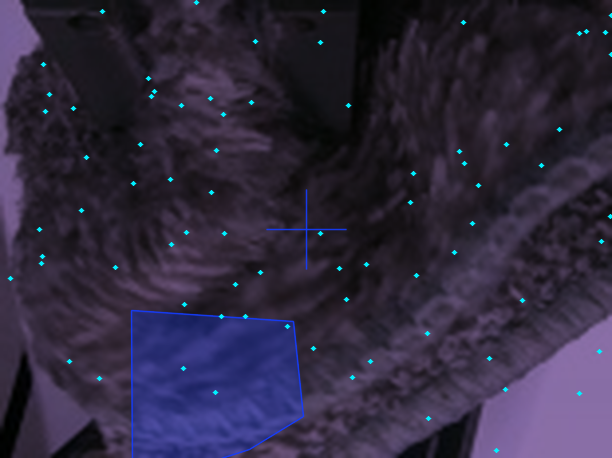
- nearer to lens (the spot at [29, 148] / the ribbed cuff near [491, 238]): The ribbed cuff near [491, 238]
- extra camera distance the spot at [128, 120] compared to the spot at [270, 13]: 0.021m
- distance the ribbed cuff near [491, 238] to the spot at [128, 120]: 0.043m
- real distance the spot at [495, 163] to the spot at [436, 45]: 0.015m
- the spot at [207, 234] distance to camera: 0.092m
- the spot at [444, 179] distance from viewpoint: 0.092m
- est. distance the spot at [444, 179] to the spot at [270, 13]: 0.027m
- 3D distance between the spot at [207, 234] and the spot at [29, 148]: 0.039m
